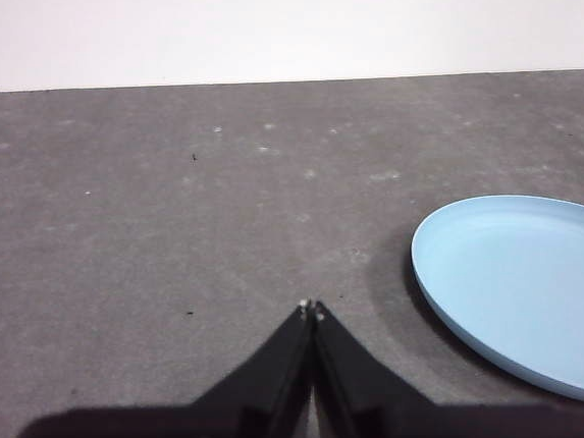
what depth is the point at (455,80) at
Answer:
about 0.768 m
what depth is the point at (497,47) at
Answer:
about 0.792 m
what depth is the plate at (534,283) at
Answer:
about 0.317 m
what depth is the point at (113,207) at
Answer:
about 0.410 m
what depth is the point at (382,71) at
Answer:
about 0.778 m
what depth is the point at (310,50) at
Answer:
about 0.739 m
